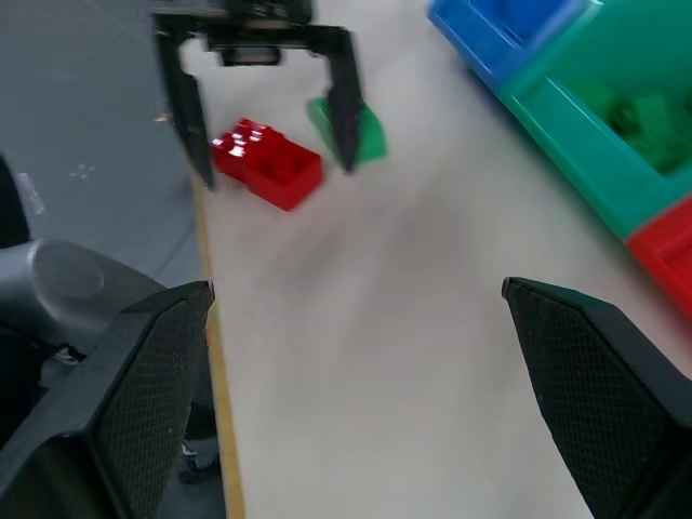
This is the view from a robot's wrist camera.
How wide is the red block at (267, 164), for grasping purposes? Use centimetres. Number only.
3.5
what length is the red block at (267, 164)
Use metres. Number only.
0.062
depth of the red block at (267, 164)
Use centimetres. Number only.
23.0
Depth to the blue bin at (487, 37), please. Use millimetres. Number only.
263
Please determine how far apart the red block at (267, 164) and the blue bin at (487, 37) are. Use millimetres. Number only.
160
